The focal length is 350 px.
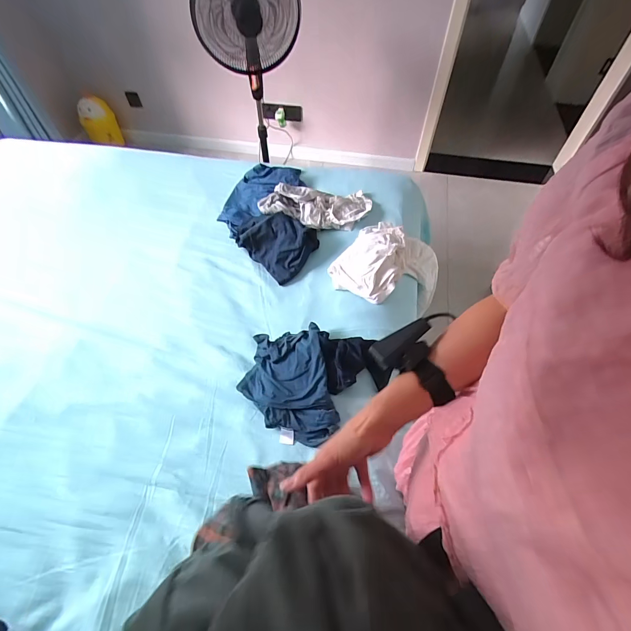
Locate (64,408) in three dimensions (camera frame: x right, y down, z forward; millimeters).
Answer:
(-567, 210, 791)

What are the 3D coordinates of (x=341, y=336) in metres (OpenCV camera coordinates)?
(0.064, 0.052, 0.857)

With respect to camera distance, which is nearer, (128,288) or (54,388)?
(54,388)

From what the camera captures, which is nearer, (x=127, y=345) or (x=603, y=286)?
(x=603, y=286)

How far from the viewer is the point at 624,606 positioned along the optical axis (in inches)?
4.68

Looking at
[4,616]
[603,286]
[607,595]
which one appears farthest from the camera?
[4,616]

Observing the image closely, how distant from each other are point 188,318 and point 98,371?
23.7 centimetres

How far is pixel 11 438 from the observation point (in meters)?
0.755

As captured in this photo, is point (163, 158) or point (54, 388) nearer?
point (54, 388)

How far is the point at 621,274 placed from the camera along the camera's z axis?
151 mm

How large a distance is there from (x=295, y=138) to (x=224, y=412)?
189.7cm

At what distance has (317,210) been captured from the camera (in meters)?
1.075

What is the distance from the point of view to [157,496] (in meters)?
0.683

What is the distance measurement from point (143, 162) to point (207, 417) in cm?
103.8

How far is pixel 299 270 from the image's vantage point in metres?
0.993

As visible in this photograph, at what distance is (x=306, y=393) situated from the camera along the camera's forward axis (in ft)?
2.478

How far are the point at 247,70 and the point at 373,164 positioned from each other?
1.091m

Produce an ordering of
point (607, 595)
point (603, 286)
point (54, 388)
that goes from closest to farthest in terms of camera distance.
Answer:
point (607, 595), point (603, 286), point (54, 388)

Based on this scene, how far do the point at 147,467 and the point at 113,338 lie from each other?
0.342 meters

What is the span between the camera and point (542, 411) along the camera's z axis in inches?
6.14

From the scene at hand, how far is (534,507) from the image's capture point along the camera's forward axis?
144 millimetres

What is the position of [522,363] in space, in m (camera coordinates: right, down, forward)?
(0.099, 0.023, 0.167)

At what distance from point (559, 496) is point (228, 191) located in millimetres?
1248
